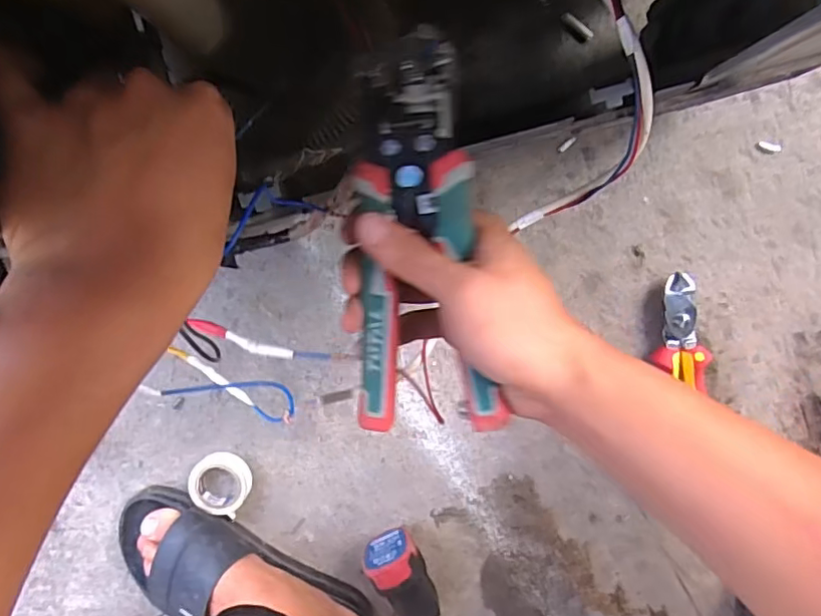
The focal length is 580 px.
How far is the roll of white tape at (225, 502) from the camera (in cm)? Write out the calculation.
Opposite edges: (234, 453), (205, 511)
Real span ≈ 6.3 cm
Apparent span = √((234 − 205)² + (511 − 453)²) = 65 px
Depth = focal length × real span ÷ apparent span = 580 × 6.3 ÷ 65 = 56.2 cm
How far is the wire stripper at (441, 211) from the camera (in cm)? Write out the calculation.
Opposite edges: (386, 46), (394, 419)
Real span ≈ 19.9 cm
Apparent span = √((394 − 386)² + (419 − 46)²) = 373 px
Depth = focal length × real span ÷ apparent span = 580 × 19.9 ÷ 373 = 30.9 cm
